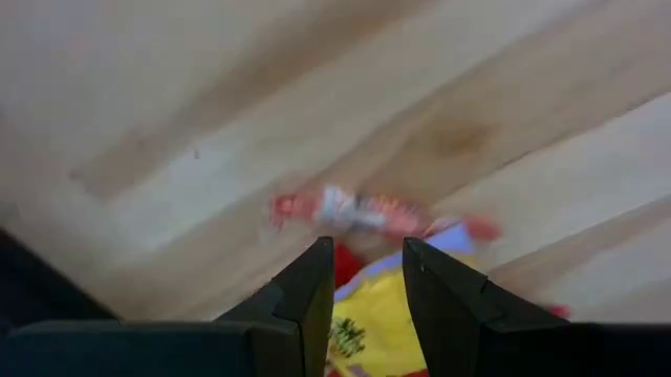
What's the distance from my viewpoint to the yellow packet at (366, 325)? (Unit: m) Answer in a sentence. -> The estimated depth of the yellow packet at (366, 325) from the camera is 0.140 m.
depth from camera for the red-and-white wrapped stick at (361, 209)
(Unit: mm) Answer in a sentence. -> Looking through the camera, the red-and-white wrapped stick at (361, 209) is about 139 mm away.
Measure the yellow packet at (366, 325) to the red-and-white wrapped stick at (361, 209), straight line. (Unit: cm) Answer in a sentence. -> The Euclidean distance from the yellow packet at (366, 325) to the red-and-white wrapped stick at (361, 209) measures 4.8 cm.
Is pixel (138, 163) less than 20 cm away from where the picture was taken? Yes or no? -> yes
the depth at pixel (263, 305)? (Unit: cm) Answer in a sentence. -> Relative to the camera, pixel (263, 305) sits at a depth of 6.3 cm.
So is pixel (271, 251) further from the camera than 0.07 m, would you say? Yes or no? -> yes
